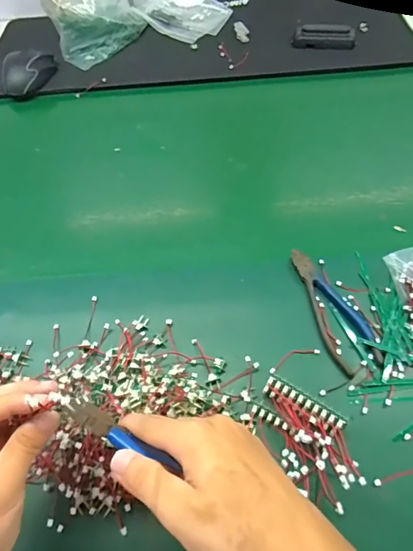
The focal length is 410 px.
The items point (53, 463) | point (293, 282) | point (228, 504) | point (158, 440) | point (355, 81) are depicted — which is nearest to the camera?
point (228, 504)

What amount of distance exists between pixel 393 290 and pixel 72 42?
70.6 centimetres

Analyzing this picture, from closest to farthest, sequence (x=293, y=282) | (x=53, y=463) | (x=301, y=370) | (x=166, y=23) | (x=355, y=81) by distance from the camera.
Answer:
1. (x=53, y=463)
2. (x=301, y=370)
3. (x=293, y=282)
4. (x=355, y=81)
5. (x=166, y=23)

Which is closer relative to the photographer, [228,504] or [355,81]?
[228,504]

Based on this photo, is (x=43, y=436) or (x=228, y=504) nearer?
(x=228, y=504)

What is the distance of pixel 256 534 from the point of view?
0.224 m

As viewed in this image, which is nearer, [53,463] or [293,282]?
[53,463]

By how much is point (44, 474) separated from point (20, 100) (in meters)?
0.625

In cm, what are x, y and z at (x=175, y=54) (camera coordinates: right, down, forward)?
(-5.8, -41.3, 77.1)

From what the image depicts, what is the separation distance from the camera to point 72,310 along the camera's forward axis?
453mm

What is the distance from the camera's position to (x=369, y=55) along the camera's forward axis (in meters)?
0.734

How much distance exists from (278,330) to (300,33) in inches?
24.11

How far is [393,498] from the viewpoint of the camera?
0.336 meters

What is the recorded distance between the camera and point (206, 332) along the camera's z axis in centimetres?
43.1

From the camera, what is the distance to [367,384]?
387 millimetres

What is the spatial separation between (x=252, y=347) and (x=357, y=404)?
0.110 metres

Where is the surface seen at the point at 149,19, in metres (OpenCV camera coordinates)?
(-0.115, -0.512, 0.824)

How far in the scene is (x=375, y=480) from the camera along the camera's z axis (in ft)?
1.128

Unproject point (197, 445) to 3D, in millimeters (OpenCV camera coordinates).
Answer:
(-5, 103, 250)

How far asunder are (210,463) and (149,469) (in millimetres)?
39

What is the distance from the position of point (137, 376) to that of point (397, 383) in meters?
0.242

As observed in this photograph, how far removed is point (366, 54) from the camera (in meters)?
0.736

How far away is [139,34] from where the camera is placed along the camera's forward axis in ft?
2.657
